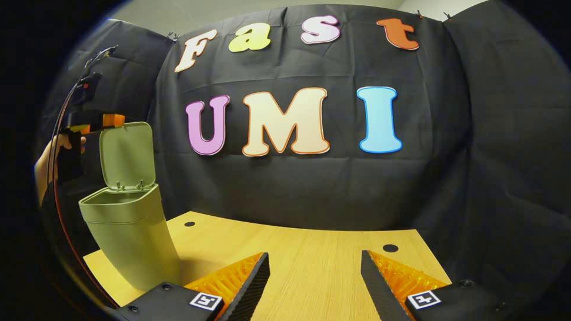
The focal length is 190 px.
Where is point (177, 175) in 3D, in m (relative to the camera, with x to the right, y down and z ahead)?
(-0.609, 0.073, 0.960)

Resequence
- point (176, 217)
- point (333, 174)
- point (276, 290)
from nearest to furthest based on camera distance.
point (276, 290) < point (333, 174) < point (176, 217)

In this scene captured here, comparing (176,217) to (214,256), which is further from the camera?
(176,217)

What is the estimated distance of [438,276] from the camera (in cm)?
29.1

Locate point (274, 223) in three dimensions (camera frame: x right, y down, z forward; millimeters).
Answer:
(-50, 300, 789)

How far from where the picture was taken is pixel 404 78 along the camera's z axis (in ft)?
1.97

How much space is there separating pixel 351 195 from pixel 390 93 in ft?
1.55

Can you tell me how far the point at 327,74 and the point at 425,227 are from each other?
2.692 feet

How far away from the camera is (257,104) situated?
79.2cm

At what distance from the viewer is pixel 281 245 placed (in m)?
0.59

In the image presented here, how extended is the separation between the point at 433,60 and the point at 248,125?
87.7cm

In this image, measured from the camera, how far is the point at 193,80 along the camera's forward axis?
35.94 inches

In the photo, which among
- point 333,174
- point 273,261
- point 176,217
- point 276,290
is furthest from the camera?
point 176,217

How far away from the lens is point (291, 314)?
0.875 ft

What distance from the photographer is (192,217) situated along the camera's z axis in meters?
0.84

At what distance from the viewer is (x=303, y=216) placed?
746 mm

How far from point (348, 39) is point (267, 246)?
995mm

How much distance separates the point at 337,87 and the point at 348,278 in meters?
0.73

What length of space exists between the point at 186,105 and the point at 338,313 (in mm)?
1160

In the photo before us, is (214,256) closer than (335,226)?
Yes

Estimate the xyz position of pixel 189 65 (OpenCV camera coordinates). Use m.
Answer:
(-0.596, -0.664, 0.932)

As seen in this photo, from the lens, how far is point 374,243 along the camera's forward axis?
54.7 centimetres

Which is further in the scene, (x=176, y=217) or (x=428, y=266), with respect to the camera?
(x=176, y=217)
